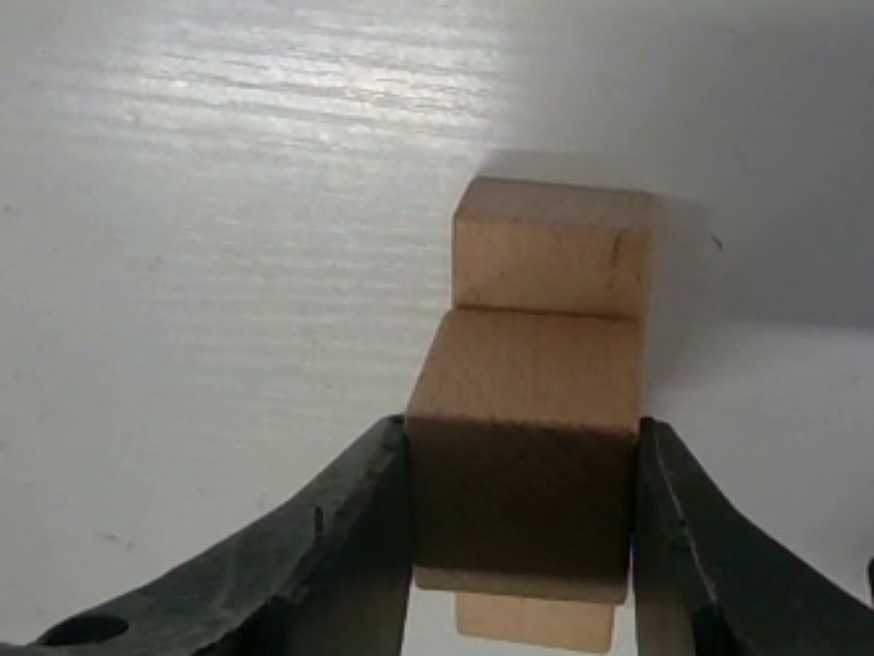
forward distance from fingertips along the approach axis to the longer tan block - 0.024 m.
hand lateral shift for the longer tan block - Right 0.003 m.
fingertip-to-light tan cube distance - 0.013 m.
